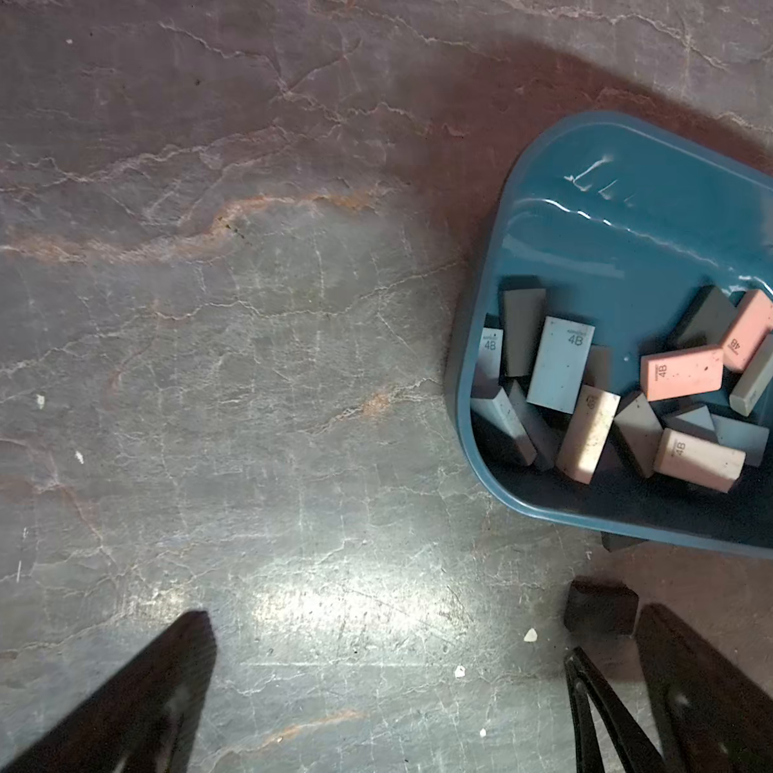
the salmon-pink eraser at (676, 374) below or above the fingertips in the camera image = above
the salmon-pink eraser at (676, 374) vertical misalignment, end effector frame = down: 0.9 inches
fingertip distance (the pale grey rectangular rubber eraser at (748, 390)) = 10.5 inches
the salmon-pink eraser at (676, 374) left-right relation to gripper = right
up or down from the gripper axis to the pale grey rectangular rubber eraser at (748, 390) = down
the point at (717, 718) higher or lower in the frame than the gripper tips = lower
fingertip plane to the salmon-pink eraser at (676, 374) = 6.6 inches
